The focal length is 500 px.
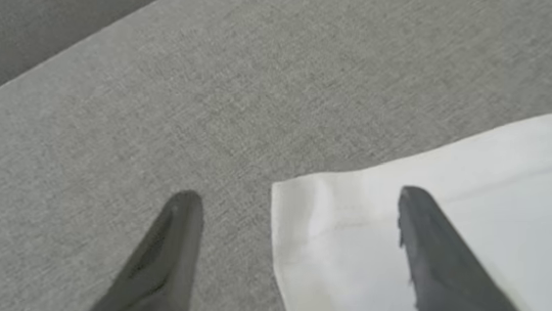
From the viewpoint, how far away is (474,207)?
5.40 inches

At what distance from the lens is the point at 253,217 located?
0.145 m

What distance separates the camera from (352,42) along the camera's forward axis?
0.569 feet

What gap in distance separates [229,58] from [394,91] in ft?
0.193

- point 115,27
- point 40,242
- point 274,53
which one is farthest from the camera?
point 115,27

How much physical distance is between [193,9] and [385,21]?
0.253 ft

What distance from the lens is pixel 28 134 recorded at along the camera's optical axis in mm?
178

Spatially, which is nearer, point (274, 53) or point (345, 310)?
point (345, 310)

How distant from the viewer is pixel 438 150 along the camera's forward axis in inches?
5.79

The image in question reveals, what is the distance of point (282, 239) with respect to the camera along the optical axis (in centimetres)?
14.0

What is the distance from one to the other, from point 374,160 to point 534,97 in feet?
0.180

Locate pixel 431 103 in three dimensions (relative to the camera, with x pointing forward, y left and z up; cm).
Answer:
(15.6, -4.9, 1.6)

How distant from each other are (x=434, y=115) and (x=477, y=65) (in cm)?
2.5

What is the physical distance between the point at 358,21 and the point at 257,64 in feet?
0.130

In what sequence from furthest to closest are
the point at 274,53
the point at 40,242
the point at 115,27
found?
the point at 115,27 > the point at 274,53 > the point at 40,242

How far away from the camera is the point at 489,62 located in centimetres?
16.1

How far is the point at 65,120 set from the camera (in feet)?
0.584

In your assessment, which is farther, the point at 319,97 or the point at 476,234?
the point at 319,97

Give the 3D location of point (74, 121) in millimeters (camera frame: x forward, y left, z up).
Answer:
(177, 70, 12)

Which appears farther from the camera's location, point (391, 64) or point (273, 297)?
point (391, 64)

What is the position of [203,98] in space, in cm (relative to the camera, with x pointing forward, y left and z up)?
(17.0, 2.4, 1.9)

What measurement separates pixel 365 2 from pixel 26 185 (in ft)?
0.434

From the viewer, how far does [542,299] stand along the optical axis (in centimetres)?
12.3
